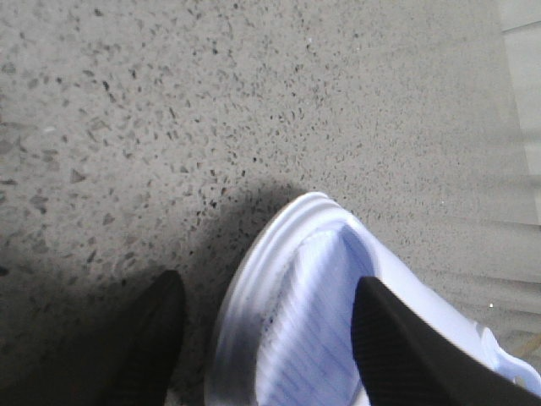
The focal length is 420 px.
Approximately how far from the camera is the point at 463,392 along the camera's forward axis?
0.217 ft

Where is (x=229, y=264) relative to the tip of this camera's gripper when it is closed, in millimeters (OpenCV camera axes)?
(-14, -6, 28)

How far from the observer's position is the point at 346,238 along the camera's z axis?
165 mm

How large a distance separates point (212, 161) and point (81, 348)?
0.075 meters

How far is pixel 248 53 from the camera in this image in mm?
154

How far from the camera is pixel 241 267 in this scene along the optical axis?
0.391 feet

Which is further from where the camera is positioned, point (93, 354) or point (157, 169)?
point (157, 169)

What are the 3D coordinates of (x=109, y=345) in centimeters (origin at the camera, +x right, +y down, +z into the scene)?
(-2.9, 2.9, 7.6)

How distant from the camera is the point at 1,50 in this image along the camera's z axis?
92 millimetres

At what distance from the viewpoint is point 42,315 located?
9.7cm

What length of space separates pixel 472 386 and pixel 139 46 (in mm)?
112

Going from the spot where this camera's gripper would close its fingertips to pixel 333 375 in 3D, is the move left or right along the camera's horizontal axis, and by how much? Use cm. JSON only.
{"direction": "right", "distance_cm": 2.2}

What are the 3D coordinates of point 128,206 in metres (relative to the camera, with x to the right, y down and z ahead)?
(-0.039, 0.006, 0.115)

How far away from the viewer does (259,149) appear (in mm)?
158

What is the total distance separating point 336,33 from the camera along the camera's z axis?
0.202 meters

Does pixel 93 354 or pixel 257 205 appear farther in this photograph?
pixel 257 205

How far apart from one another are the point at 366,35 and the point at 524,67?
40.6cm

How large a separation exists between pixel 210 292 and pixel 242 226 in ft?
0.084

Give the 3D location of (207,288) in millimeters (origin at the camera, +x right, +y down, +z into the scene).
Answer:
(-21, 33, 136)

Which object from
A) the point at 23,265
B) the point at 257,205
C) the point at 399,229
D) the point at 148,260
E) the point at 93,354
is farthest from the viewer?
the point at 399,229

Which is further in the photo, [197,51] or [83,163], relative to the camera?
[197,51]

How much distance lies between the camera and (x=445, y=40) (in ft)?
1.087

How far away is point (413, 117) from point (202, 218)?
19.3cm

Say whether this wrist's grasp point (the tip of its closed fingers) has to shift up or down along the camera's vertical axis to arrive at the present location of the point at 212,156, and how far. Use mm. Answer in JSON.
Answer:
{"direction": "up", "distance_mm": 43}

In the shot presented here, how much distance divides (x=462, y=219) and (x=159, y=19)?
12.60 inches

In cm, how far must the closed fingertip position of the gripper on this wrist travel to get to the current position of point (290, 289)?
2.8

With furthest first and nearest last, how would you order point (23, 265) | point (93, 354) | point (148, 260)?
point (148, 260), point (23, 265), point (93, 354)
